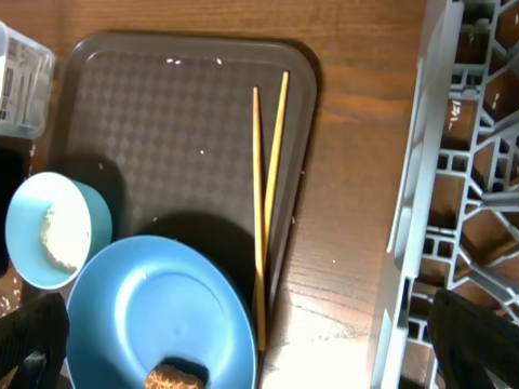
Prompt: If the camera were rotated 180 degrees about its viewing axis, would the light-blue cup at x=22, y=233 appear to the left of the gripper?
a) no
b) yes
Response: a) no

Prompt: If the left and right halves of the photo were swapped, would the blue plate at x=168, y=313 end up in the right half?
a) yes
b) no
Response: a) yes

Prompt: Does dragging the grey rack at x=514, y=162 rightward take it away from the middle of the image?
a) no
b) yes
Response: b) yes

